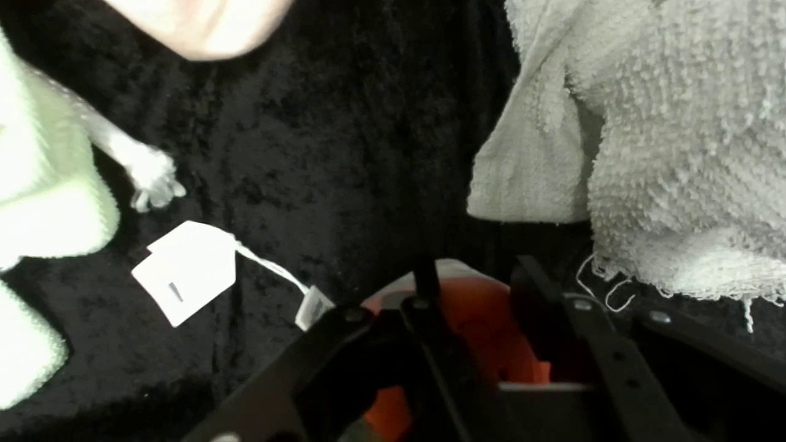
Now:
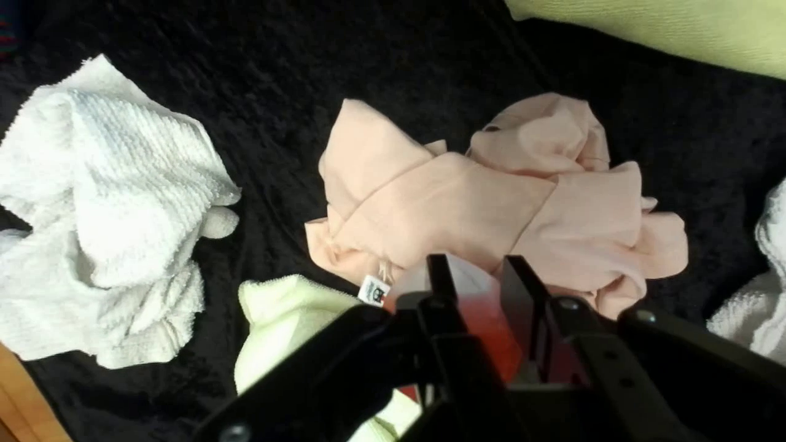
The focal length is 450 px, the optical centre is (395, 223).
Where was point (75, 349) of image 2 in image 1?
out of view
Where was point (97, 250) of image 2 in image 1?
out of view
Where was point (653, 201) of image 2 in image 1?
out of view
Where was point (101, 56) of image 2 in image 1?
out of view
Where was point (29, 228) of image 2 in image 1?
out of view
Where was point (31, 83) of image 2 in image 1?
out of view
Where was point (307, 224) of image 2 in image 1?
out of view
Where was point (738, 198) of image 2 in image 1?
out of view
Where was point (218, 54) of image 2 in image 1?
out of view
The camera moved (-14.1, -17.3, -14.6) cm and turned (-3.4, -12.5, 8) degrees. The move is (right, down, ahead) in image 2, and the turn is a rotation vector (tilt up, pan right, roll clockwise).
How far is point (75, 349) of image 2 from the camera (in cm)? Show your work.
Same point in image 1: out of view, so can't triangulate
Estimated depth ≈ 41.2 cm
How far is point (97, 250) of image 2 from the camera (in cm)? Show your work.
Same point in image 1: out of view, so can't triangulate
Estimated depth ≈ 31.2 cm
